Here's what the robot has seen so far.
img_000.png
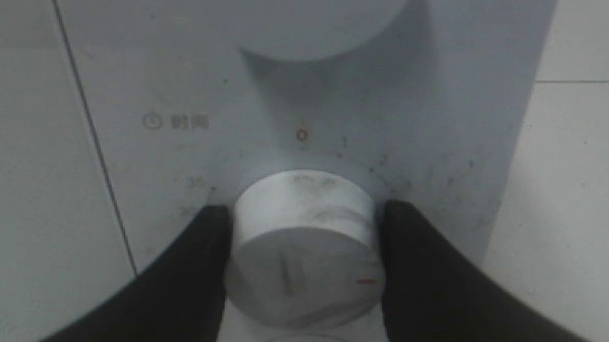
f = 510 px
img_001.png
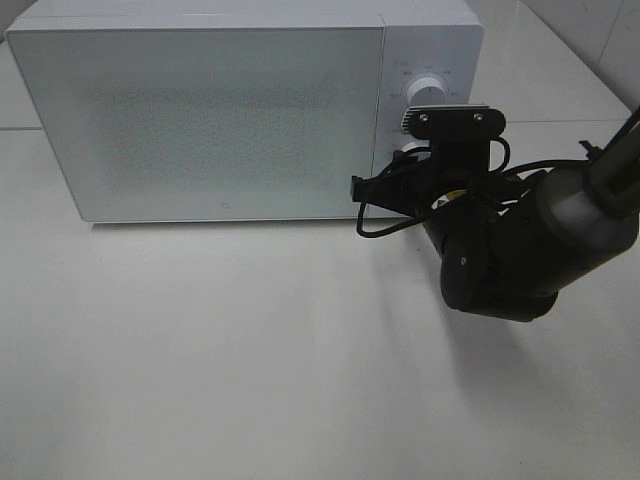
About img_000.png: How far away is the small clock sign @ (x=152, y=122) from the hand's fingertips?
4.4 cm

